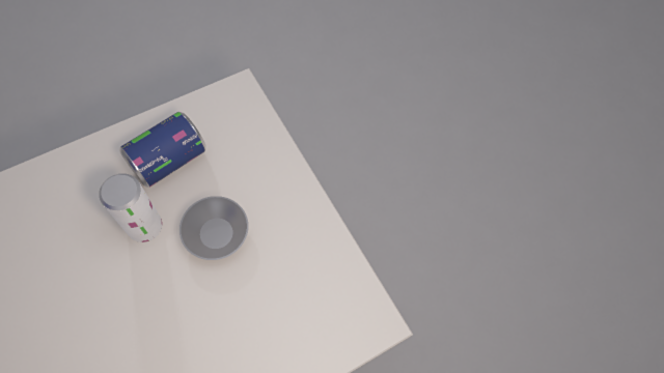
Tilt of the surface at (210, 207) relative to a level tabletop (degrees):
47 deg
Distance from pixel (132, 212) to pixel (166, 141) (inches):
5.4 inches
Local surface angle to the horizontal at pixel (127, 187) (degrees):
0 deg
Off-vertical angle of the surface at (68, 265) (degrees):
90 deg
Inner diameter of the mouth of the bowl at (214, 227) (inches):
3.8 inches
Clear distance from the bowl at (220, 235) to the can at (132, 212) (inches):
1.3 inches
